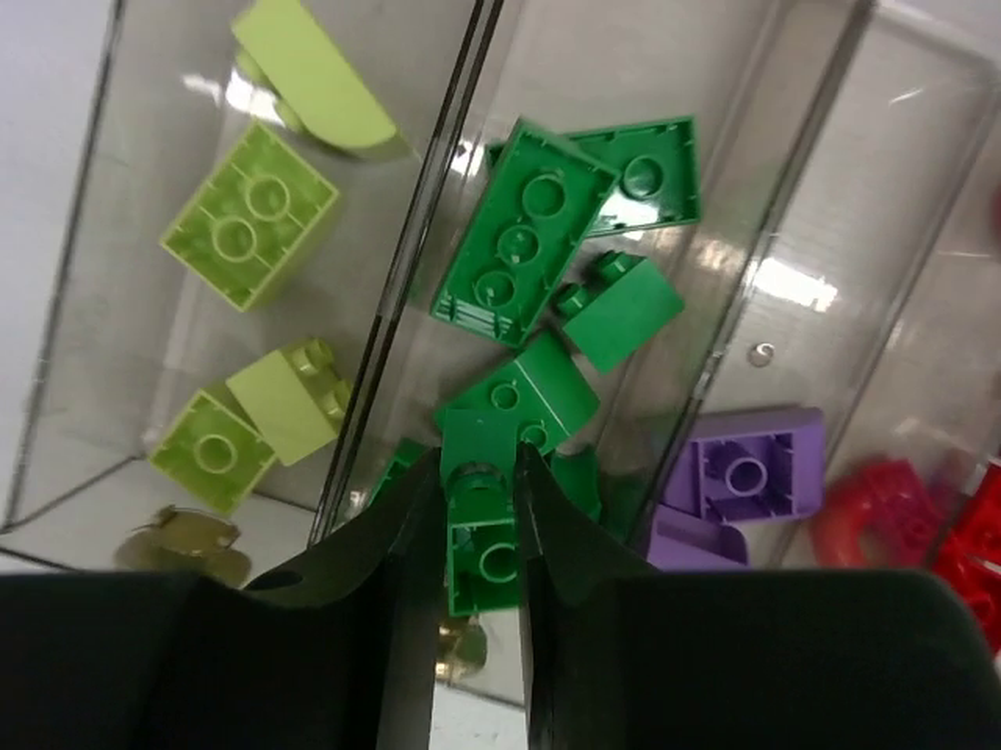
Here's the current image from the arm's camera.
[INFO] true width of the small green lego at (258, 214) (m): 0.046
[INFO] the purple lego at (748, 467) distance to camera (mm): 202
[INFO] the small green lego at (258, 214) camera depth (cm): 18.0
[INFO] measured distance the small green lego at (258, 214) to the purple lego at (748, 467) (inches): 6.8
